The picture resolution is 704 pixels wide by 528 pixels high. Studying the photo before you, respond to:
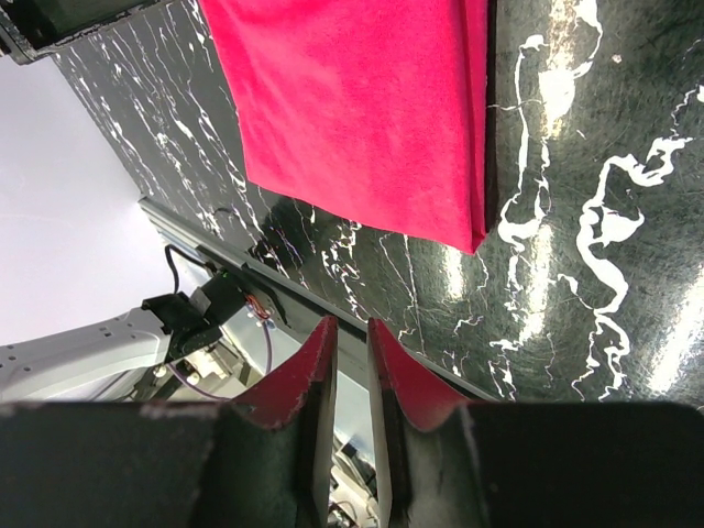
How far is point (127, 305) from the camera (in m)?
0.88

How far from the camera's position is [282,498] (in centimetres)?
6.4

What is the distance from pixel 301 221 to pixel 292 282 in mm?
136

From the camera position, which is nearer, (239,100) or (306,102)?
(306,102)

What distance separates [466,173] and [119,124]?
544 mm

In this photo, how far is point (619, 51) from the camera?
0.14 metres

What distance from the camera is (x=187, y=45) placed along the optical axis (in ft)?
1.04

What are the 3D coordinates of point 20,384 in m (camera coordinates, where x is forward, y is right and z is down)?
(0.401, -0.317, 0.109)

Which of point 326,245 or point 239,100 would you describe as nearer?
point 239,100

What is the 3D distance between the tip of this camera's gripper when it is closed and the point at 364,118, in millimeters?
106

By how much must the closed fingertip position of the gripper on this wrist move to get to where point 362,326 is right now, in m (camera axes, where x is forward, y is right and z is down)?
(0.295, 0.008, 0.040)

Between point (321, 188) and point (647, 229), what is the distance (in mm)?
166

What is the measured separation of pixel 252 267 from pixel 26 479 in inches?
21.98

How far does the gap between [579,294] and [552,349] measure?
0.06 m

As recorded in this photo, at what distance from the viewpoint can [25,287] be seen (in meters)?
0.72

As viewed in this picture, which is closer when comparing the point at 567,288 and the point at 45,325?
the point at 567,288

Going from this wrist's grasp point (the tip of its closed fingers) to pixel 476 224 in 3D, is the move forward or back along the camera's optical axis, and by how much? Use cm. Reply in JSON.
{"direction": "forward", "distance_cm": 7.3}

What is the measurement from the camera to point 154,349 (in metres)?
0.53

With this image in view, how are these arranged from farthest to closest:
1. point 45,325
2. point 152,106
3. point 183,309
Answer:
point 45,325, point 183,309, point 152,106

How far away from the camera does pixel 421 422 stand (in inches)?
2.45

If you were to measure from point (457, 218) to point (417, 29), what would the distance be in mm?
87

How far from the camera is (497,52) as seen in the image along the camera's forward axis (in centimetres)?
16.5

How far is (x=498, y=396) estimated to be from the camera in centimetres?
34.2

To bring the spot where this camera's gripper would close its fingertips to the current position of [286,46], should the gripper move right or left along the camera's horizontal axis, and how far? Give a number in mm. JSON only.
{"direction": "left", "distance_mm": 33}

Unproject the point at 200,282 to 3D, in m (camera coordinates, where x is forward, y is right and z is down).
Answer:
(0.841, -0.305, 0.026)

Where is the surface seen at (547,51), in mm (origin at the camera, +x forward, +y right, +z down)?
(153, 68, -78)

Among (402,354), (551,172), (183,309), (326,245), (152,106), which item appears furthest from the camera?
(183,309)
